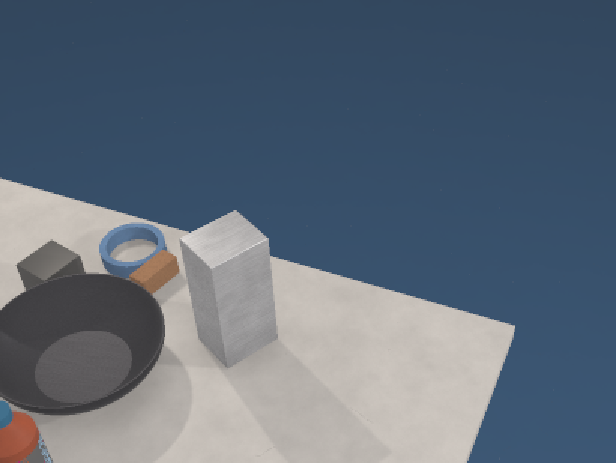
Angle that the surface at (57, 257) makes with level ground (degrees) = 0
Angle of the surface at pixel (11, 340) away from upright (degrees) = 44
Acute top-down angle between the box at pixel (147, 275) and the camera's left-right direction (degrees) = 52
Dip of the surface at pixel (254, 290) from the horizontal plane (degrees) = 90
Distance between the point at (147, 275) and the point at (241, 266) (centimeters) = 23.4
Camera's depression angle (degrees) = 41
